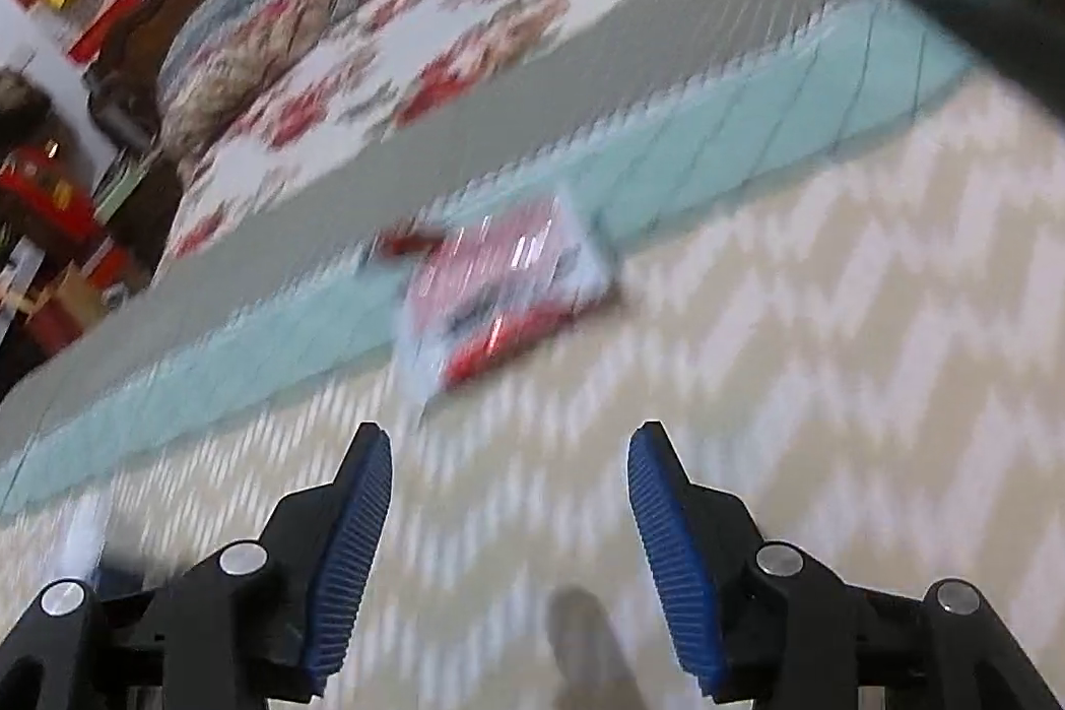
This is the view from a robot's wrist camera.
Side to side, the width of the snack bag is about 8.5cm.
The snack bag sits 22.2cm from the camera.
